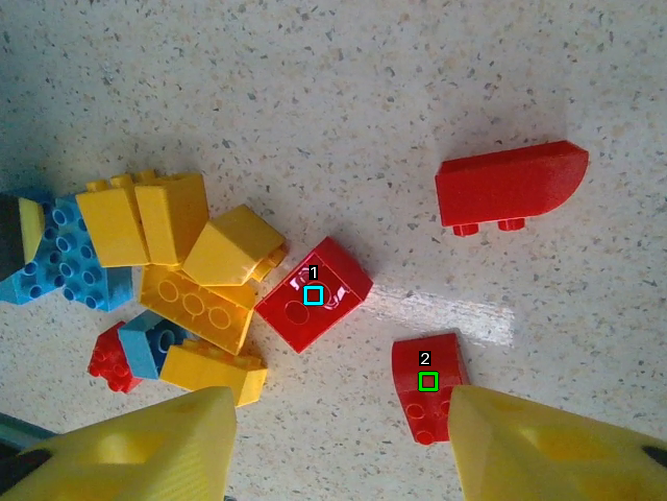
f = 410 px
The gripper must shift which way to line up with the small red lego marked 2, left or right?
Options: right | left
right
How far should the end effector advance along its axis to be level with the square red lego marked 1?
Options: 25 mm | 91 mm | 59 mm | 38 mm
91 mm
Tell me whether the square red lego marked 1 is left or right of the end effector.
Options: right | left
left
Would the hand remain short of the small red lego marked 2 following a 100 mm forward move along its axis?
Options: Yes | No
No
